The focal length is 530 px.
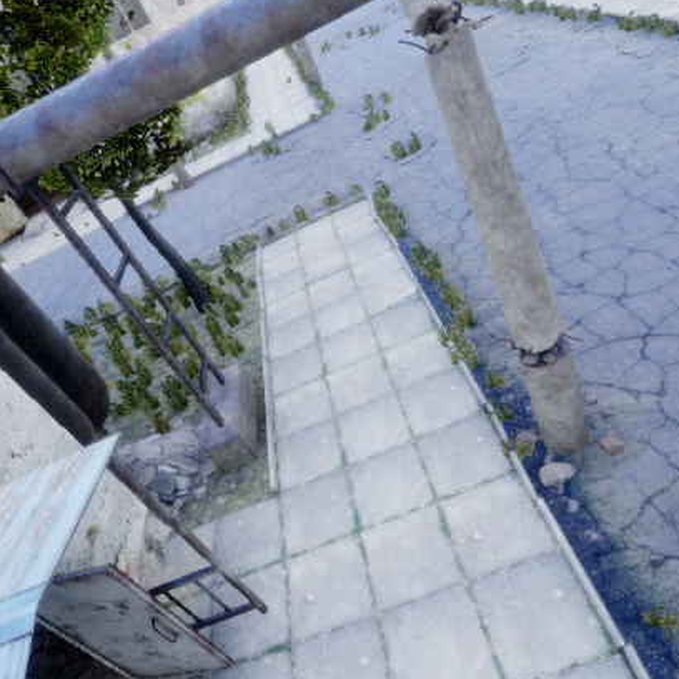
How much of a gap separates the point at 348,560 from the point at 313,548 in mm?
515

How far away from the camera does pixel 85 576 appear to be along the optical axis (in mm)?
4598

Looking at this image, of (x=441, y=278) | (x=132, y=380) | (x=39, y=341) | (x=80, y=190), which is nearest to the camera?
(x=80, y=190)

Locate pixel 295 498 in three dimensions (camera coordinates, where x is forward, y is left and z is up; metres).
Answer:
(7.27, 0.61, -2.14)

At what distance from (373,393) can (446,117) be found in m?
4.62

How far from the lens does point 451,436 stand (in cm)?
703

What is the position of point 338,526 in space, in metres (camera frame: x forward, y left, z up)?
(6.69, 0.02, -2.31)

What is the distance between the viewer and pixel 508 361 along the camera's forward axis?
7.59 meters

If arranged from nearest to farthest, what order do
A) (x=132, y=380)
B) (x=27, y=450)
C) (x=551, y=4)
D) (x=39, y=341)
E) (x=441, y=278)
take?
(x=27, y=450)
(x=39, y=341)
(x=441, y=278)
(x=132, y=380)
(x=551, y=4)

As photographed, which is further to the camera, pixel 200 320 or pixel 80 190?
pixel 200 320

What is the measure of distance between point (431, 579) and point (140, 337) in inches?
372

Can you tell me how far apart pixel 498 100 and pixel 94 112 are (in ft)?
41.5

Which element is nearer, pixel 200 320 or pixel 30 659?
pixel 30 659

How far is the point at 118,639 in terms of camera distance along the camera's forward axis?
5400mm

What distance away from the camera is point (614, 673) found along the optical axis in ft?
15.2

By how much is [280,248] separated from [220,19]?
8.46 meters

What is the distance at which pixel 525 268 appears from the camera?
195 inches

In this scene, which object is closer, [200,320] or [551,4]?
[200,320]

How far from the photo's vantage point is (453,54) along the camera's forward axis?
4106 mm

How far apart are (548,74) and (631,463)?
1270cm

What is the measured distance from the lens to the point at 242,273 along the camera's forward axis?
13095 mm

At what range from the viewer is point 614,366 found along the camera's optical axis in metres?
6.85

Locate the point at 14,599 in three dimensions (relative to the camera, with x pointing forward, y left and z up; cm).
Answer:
(325, 201, -160)
